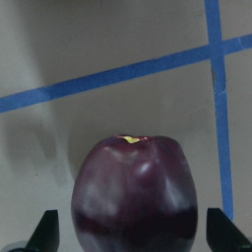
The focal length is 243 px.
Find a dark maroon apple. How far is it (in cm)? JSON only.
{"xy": [134, 189], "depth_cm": 13.9}
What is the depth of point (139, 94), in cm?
17.2
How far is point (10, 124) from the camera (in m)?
0.165
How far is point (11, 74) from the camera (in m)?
0.155
